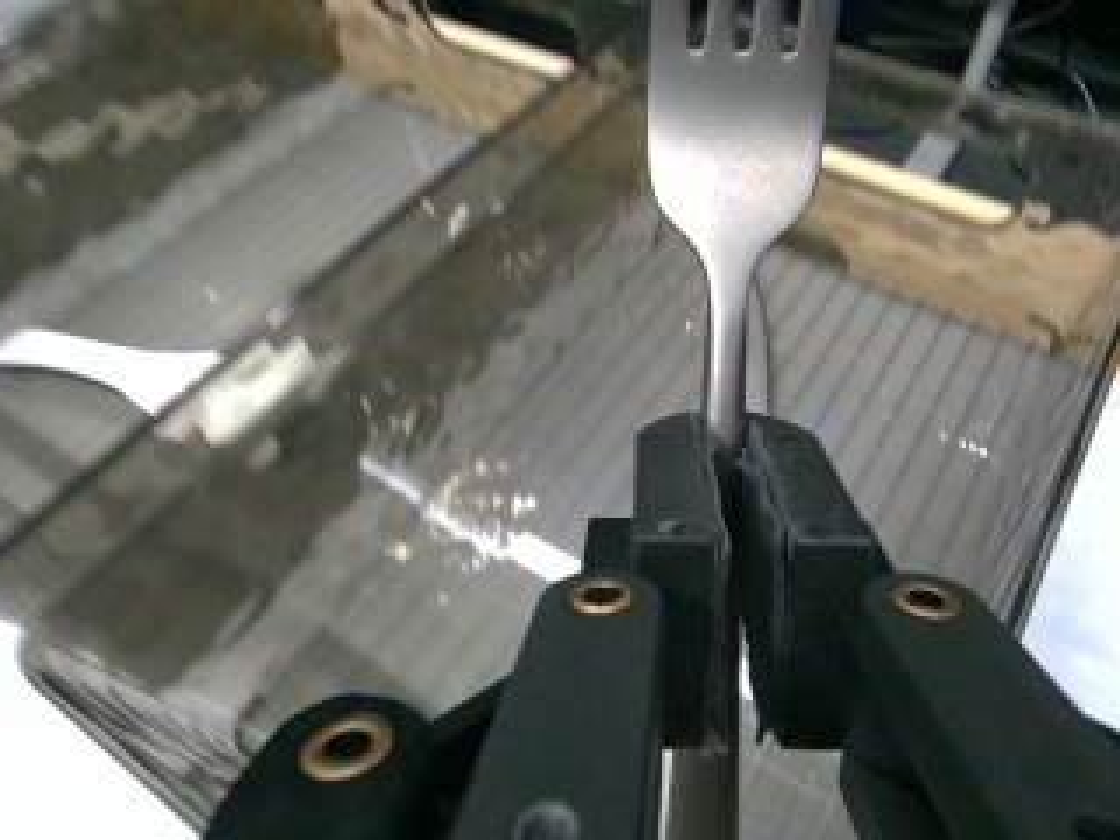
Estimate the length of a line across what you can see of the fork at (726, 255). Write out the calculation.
True size ~ 4.5 cm
Opposite edges: (713, 427), (742, 50)
Apparent size = sqrt((742 - 713)**2 + (427 - 50)**2) = 378 px
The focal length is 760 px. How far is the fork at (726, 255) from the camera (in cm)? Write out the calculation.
Distance = focal length * true size / apparent size = 760 * 4.5 / 378 = 9.0 cm
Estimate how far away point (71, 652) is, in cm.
14.5
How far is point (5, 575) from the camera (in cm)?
14.5
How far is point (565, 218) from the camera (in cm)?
24.3
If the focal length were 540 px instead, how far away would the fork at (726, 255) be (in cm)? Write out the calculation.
Distance = focal length * true size / apparent size = 540 * 4.5 / 378 = 6.4 cm
